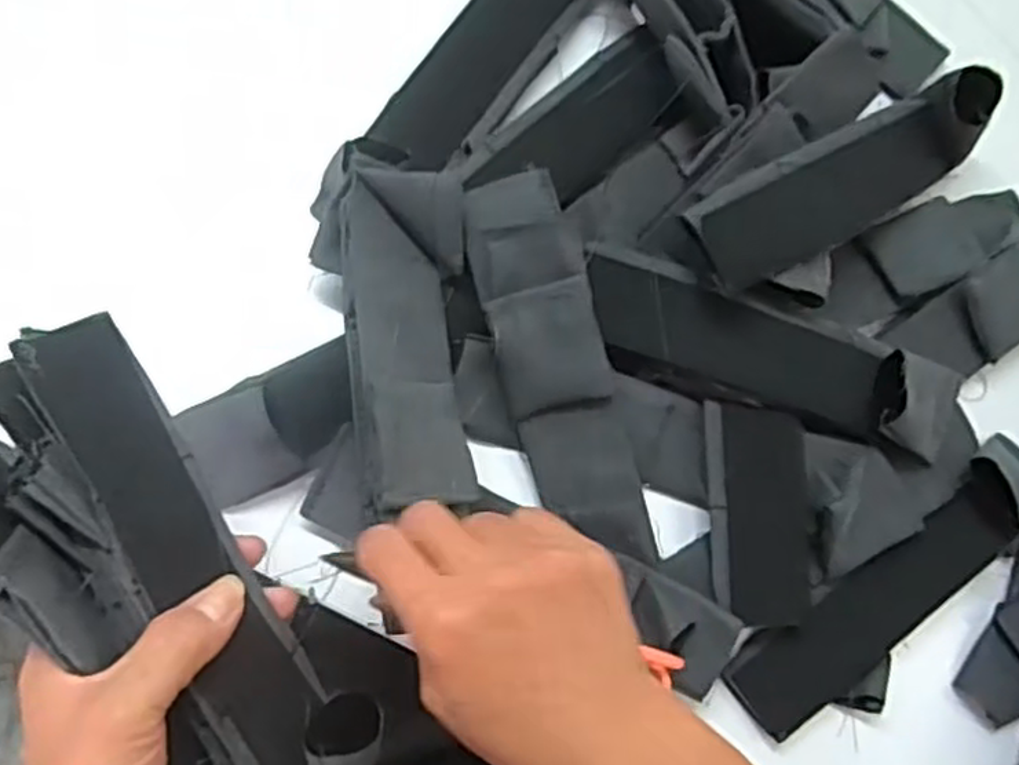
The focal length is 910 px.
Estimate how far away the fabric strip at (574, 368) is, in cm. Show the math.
Edges: (525, 170), (620, 553)
Actual span ~ 17.5 cm
Apparent span = sqrt((620 - 525)**2 + (553 - 170)**2) = 395 px
Depth = focal length * actual span / apparent span = 910 * 17.5 / 395 = 40.3 cm
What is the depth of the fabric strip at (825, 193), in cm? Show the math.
Edges: (696, 246), (1003, 91)
Actual span ~ 16.0 cm
Apparent span = sqrt((1003 - 696)**2 + (246 - 91)**2) = 344 px
Depth = focal length * actual span / apparent span = 910 * 16.0 / 344 = 42.3 cm
